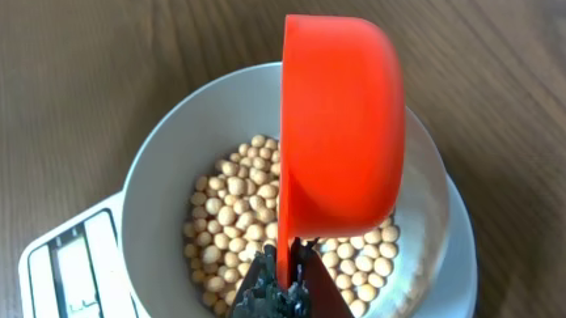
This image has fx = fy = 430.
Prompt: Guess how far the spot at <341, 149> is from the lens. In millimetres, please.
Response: 96

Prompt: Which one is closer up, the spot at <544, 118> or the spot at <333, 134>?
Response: spot at <333, 134>

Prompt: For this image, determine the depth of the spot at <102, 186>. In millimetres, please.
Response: 267

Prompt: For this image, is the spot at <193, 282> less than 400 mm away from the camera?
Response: yes

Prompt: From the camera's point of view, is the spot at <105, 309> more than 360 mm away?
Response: no

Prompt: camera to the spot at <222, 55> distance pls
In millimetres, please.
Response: 303

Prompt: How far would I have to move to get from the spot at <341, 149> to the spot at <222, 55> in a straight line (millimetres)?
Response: 226

